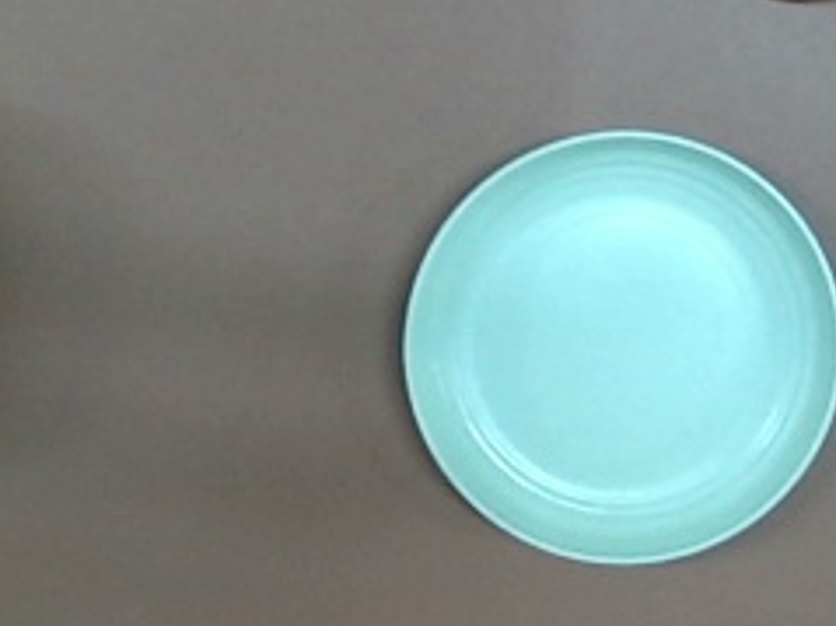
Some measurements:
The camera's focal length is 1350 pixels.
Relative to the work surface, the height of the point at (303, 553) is 0.0 cm.
